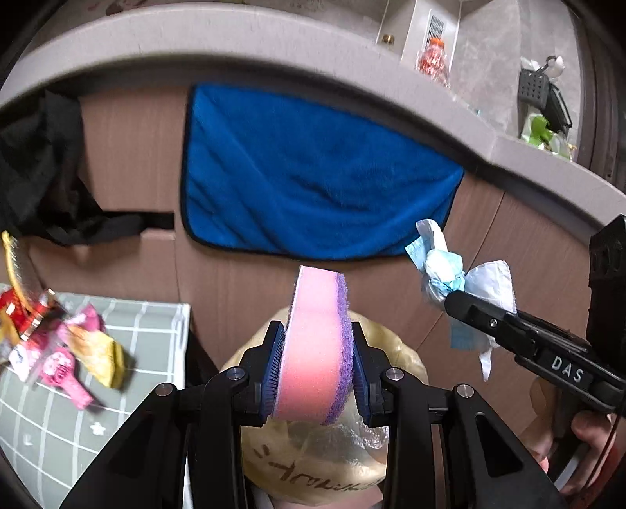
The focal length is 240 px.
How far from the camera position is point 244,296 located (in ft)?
0.966

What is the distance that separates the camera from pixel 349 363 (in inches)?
3.40

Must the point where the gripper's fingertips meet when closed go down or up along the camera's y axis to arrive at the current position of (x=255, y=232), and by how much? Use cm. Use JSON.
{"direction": "up", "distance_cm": 6.6}

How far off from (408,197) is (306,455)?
30.1cm

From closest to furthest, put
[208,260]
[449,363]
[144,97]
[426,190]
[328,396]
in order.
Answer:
1. [328,396]
2. [144,97]
3. [208,260]
4. [426,190]
5. [449,363]

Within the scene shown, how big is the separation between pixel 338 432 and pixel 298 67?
316 millimetres

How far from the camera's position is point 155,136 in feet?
0.547

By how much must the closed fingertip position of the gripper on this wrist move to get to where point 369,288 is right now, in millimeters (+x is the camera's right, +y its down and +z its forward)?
(85, 4, 230)

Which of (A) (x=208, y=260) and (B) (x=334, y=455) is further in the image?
(A) (x=208, y=260)

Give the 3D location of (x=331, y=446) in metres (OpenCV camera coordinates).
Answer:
(0.015, 0.153, 0.159)

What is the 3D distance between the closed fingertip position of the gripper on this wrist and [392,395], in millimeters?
68

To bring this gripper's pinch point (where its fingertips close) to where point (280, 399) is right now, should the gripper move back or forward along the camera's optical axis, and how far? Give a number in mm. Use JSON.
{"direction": "back", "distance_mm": 47}

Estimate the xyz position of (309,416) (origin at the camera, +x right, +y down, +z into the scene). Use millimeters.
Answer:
(-2, 65, 87)

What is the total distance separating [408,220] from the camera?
29.6 cm

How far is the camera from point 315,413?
0.086 m

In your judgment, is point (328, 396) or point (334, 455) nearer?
point (328, 396)

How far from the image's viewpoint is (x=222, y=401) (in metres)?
0.063

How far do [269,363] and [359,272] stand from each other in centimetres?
26.4

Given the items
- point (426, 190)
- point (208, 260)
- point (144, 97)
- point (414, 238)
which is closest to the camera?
point (144, 97)

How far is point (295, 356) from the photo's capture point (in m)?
0.086

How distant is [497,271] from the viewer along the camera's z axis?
0.124m

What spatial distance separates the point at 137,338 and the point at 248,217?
18.2 centimetres

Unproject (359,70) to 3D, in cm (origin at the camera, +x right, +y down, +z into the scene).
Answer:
(4.3, -18.0, 16.9)

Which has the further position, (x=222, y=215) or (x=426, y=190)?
(x=426, y=190)

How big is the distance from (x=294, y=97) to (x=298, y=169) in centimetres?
7.3

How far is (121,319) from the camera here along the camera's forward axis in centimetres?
21.0

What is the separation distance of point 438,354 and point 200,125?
0.480 meters
